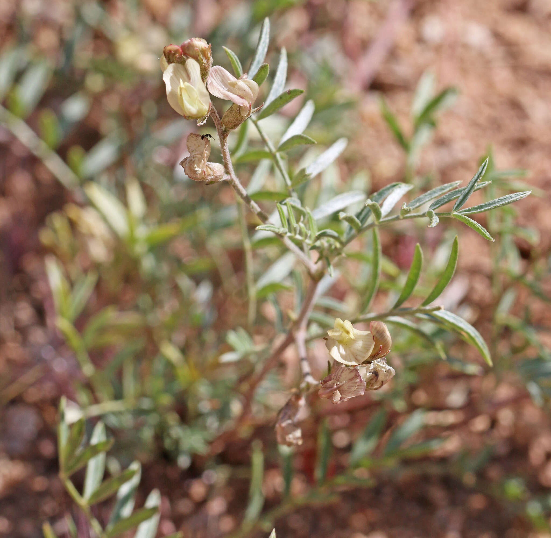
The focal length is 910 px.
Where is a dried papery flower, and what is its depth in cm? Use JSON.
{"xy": [233, 94], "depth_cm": 14.7}
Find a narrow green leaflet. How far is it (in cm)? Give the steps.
Pixel: (373, 271)
Opposite edges: (366, 310), (378, 230)
Apparent size = sqrt((378 - 366)^2 + (310 - 230)^2) = 81 px
Physical size: about 1.7 cm
Distance = focal length * physical size / apparent size = 910 * 1.7 / 81 = 19.1 cm
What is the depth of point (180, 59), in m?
0.143
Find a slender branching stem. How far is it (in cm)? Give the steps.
Pixel: (250, 201)
Opposite edges: (209, 112), (314, 279)
Apparent size = sqrt((314 - 209)^2 + (279 - 112)^2) = 197 px
Physical size: about 3.5 cm
Distance = focal length * physical size / apparent size = 910 * 3.5 / 197 = 16.2 cm
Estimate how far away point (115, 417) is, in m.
0.247
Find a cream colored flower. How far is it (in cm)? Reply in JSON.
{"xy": [187, 89], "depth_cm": 14.2}
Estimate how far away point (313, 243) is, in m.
0.166
